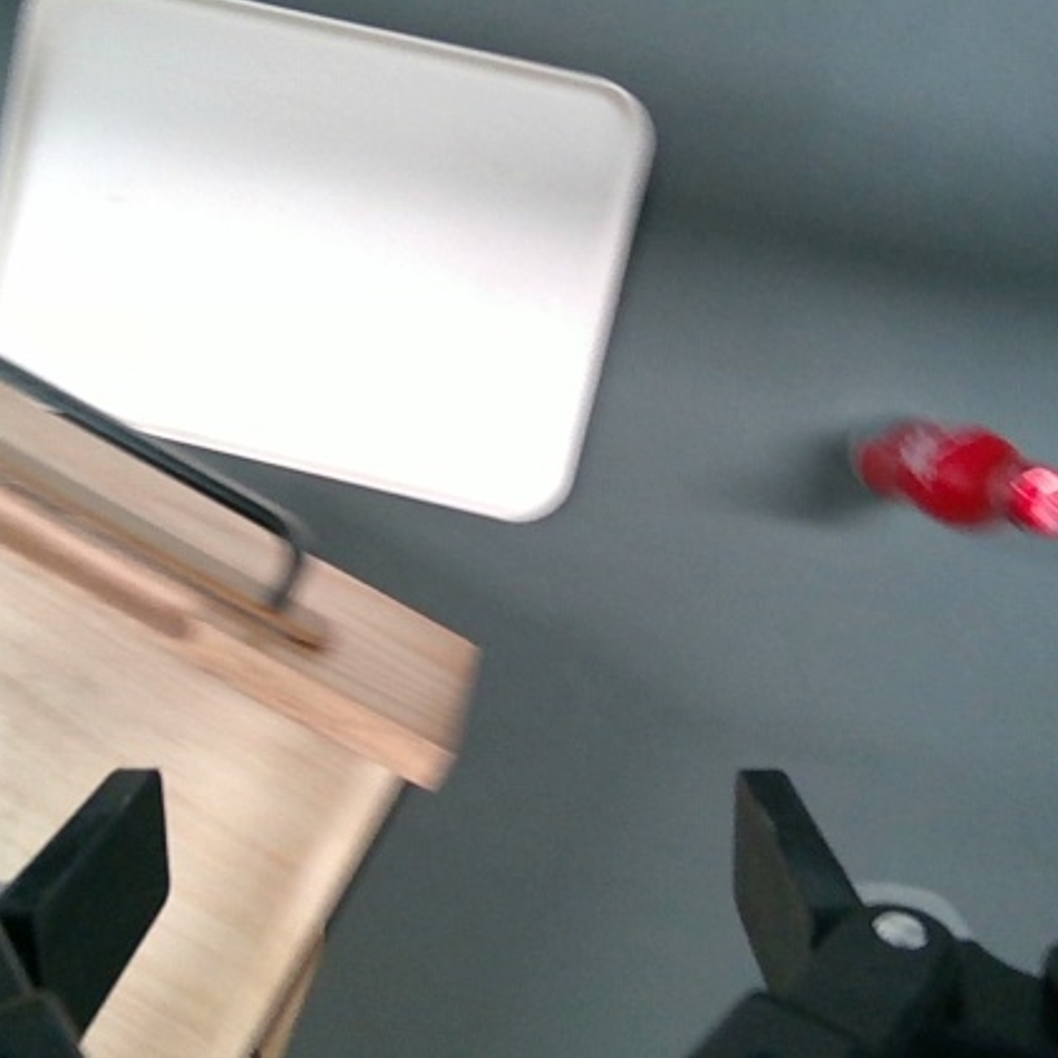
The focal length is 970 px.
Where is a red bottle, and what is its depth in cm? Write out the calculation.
Location: (961, 477)
Opposite edges: (963, 524), (977, 429)
Apparent size = √((977 − 963)² + (524 − 429)²) = 96 px
True size ≈ 4.8 cm
Depth = focal length × true size / apparent size = 970 × 4.8 / 96 = 48.5 cm
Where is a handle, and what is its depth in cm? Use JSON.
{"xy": [71, 409], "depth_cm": 34.6}
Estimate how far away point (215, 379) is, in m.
0.61
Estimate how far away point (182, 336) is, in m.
0.61
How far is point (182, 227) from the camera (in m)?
0.60
